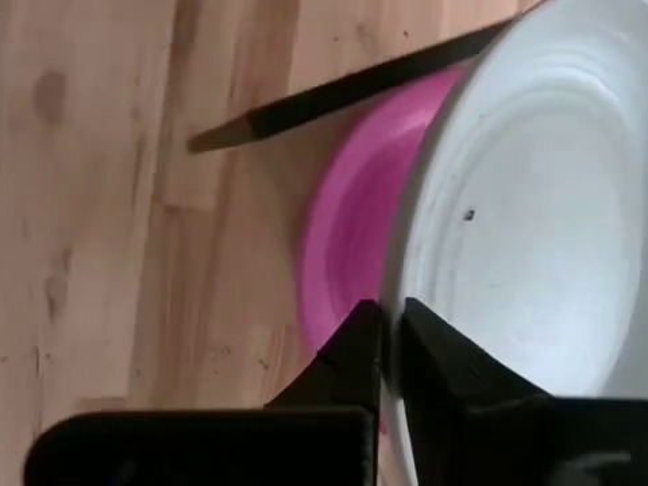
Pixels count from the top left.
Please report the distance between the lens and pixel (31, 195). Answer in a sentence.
The z-distance from the camera to pixel (31, 195) is 287 millimetres.
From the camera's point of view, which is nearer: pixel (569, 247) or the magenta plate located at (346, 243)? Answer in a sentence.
The nearer to the camera, of pixel (569, 247) and the magenta plate located at (346, 243), is pixel (569, 247).
